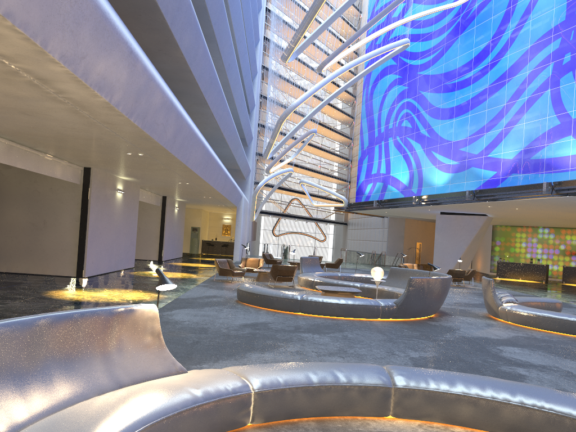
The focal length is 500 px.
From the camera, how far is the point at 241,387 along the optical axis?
13.6ft

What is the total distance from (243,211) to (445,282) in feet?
73.0

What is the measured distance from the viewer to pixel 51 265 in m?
15.4

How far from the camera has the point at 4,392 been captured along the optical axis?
306 cm

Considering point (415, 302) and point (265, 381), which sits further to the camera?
point (415, 302)

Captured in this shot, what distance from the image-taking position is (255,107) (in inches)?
1536

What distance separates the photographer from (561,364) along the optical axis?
301 inches

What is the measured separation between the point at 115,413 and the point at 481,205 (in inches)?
1073

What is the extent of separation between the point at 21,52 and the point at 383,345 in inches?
255

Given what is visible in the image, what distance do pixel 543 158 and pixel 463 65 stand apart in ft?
29.3

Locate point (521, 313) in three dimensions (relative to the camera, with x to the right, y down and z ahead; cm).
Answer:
(526, 180, 1121)

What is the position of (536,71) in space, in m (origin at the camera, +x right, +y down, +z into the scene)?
(11.97, -7.80, 24.03)

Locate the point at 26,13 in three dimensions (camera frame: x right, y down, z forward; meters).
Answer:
(-2.47, -2.08, 4.71)

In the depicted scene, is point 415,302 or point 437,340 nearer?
point 437,340

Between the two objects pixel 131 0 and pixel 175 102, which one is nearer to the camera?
pixel 175 102

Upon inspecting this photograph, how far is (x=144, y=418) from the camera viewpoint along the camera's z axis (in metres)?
3.34

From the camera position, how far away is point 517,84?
2512 centimetres

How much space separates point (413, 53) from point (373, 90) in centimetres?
570

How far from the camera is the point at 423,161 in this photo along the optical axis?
3259cm

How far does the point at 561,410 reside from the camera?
163 inches

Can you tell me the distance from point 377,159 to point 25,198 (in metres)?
28.0

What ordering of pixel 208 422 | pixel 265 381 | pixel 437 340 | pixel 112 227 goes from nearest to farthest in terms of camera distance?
pixel 208 422 → pixel 265 381 → pixel 437 340 → pixel 112 227

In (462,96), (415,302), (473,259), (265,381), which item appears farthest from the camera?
(473,259)
